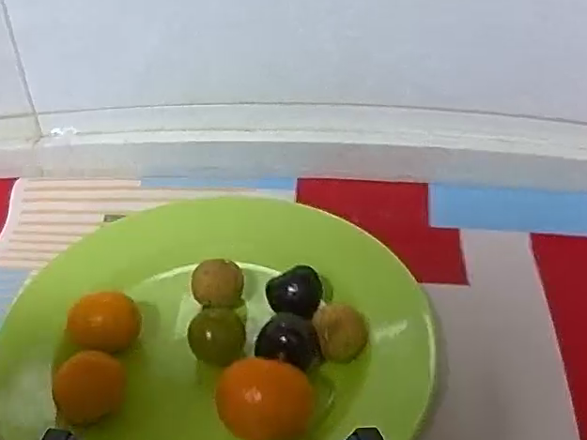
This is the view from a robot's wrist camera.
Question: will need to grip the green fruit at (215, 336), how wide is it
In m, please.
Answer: 0.027

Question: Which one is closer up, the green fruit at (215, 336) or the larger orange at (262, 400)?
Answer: larger orange

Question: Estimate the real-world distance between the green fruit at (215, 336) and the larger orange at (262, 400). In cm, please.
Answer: 5.4

